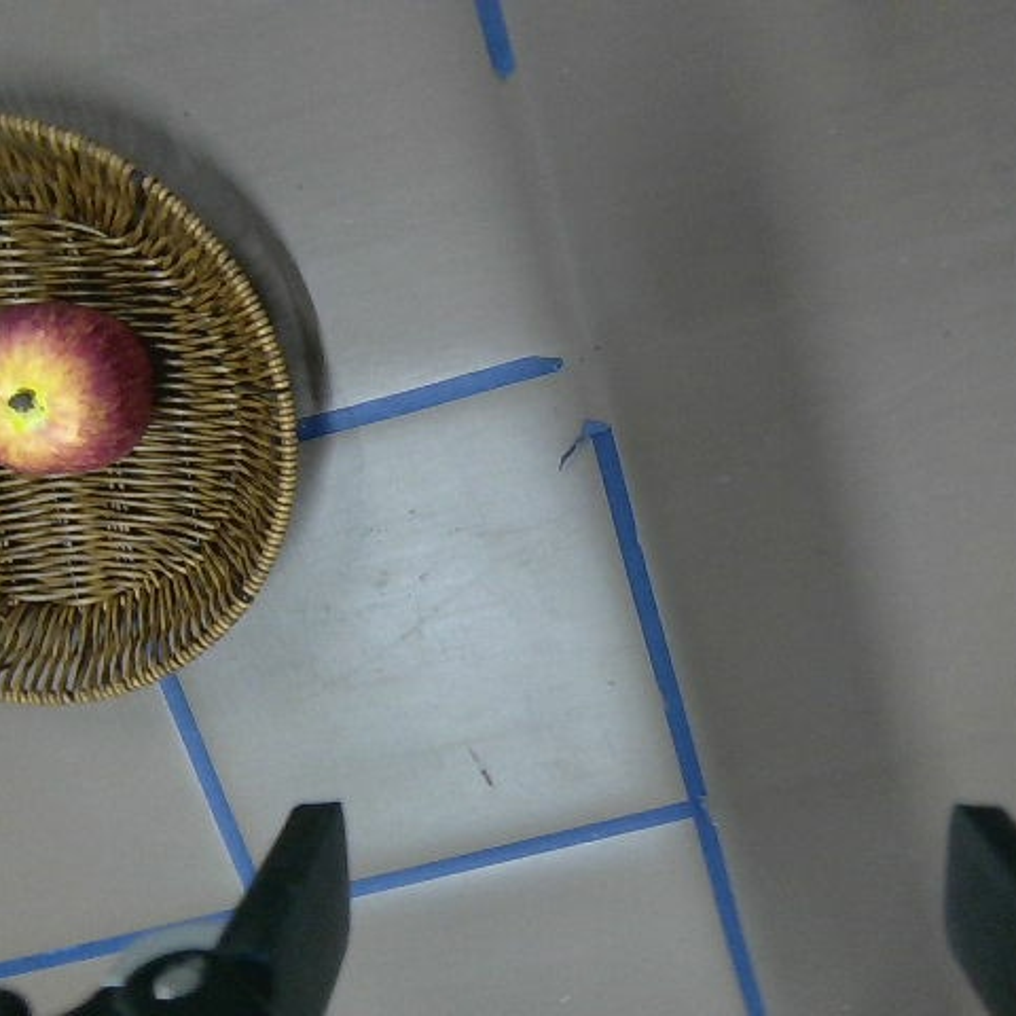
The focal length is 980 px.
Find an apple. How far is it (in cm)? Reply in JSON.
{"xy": [58, 375], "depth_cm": 37.9}
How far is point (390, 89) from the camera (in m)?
0.414
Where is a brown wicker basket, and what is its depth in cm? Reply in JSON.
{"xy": [77, 587], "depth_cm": 46.6}
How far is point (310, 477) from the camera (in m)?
0.457
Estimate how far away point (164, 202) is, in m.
0.391
